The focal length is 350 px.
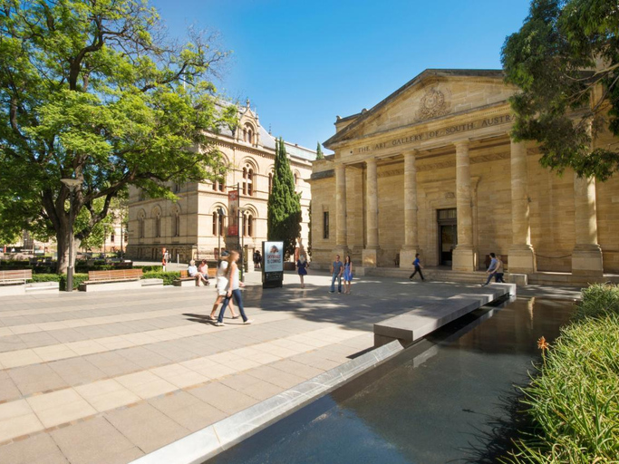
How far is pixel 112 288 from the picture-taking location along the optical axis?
15653 millimetres

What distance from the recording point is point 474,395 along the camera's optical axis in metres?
4.73

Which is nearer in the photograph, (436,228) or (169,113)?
(169,113)

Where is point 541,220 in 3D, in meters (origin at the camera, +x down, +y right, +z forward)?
(-0.65, 13.16, 20.35)

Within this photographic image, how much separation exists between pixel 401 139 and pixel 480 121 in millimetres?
4670

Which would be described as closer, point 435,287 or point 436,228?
point 435,287

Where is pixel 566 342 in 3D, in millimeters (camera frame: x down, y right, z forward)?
(1615, 3768, 5265)

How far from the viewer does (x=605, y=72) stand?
11.1 meters

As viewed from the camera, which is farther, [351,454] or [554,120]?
[554,120]

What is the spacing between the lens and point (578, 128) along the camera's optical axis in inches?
499

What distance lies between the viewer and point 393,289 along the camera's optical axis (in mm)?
16134

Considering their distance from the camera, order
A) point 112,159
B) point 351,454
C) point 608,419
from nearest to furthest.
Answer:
point 608,419, point 351,454, point 112,159

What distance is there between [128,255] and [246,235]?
19455mm

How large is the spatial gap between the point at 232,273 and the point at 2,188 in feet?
45.8

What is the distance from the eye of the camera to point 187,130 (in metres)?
18.3

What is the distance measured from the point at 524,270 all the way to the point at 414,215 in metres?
6.72

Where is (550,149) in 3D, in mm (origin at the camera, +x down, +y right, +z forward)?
(-3002, 8699, 12956)

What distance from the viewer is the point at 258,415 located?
399 cm

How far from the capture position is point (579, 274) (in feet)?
54.0

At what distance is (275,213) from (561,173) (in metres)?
24.1

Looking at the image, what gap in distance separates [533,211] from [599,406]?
2063 centimetres

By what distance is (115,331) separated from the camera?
7982 mm

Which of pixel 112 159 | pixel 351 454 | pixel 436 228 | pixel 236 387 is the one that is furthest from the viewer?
pixel 436 228
